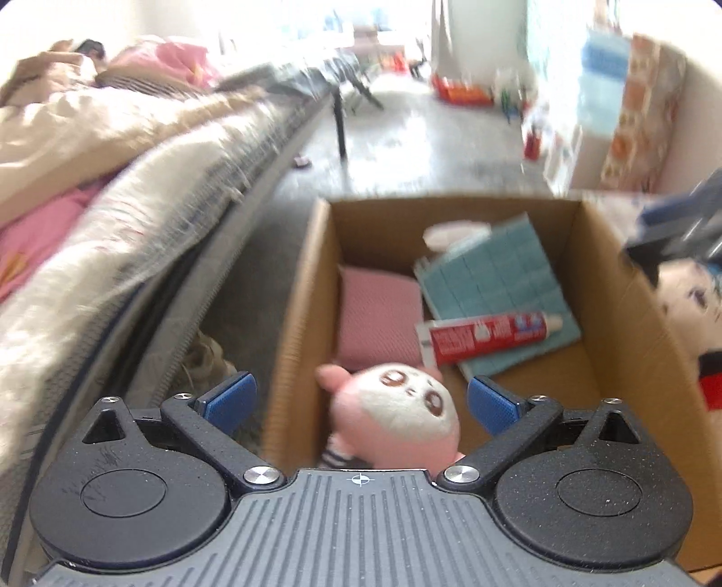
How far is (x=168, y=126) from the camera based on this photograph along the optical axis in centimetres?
42.5

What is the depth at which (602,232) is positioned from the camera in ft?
0.84

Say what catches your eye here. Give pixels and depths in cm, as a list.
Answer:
- bed (113,203): 31.3 cm
- red toothpaste tube (488,339): 28.5 cm
- teal cloth (492,280): 32.7 cm
- open cardboard box (298,298): 22.6 cm
- pink cloth (379,316): 30.5 cm
- pink-and-white plush toy (397,411): 20.1 cm

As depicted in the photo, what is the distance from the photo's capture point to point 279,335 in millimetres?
845

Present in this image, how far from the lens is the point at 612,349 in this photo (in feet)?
0.79

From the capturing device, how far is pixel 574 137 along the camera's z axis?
94.8 cm

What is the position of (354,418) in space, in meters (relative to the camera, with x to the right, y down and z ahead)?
(-0.005, 0.077, 0.206)

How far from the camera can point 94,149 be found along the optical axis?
1.051 ft

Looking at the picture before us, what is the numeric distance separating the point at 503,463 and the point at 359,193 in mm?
1282

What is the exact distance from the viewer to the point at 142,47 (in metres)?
0.57

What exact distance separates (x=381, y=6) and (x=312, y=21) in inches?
29.64

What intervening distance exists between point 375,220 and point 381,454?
0.22 meters

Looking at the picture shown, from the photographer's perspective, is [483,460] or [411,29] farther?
[411,29]

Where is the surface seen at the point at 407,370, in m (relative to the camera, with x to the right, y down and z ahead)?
(0.031, 0.051, 0.232)

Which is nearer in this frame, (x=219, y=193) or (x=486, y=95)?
(x=219, y=193)

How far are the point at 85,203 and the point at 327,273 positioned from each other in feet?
1.20

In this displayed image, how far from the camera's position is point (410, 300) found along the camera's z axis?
326 mm

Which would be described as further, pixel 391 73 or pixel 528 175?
pixel 391 73
